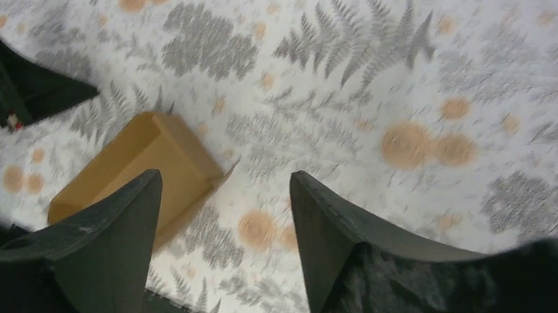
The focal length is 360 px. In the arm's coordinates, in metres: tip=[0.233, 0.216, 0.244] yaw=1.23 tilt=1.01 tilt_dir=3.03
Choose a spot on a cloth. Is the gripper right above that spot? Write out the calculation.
Cloth: at (358, 53)
Where the gripper would land: (308, 170)
Offset right in the image: about 0.054 m
Offset up in the image: about 0.119 m
Image right, in the arm's axes = (cos(yaw), sin(yaw)) = (cos(1.23), sin(1.23)) = (0.334, 0.942)
Image up, in the arm's axes = (-sin(yaw), cos(yaw)) = (-0.942, 0.334)
Move = offset right * image right + offset up * image up = 0.054 * (0.334, 0.942) + 0.119 * (-0.942, 0.334) = (-0.094, 0.091) m
New position = tip + move = (0.233, 0.216) + (-0.094, 0.091) = (0.139, 0.307) m
Distance to move = sqrt((-0.094)^2 + 0.091^2) = 0.131 m
Lined up (within 0.02 m)? 0.131 >= 0.02, so no
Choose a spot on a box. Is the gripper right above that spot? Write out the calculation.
Box: at (156, 143)
Where the gripper would land: (308, 170)
Offset right in the image: about -0.176 m
Offset up in the image: about 0.033 m
Image right, in the arm's axes = (cos(yaw), sin(yaw)) = (cos(1.23), sin(1.23)) = (0.334, 0.942)
Image up, in the arm's axes = (-sin(yaw), cos(yaw)) = (-0.942, 0.334)
Move = offset right * image right + offset up * image up = -0.176 * (0.334, 0.942) + 0.033 * (-0.942, 0.334) = (-0.090, -0.155) m
New position = tip + move = (0.233, 0.216) + (-0.090, -0.155) = (0.143, 0.061) m
Distance to move = sqrt((-0.090)^2 + (-0.155)^2) = 0.179 m
Lined up (within 0.02 m)? 0.179 >= 0.02, so no
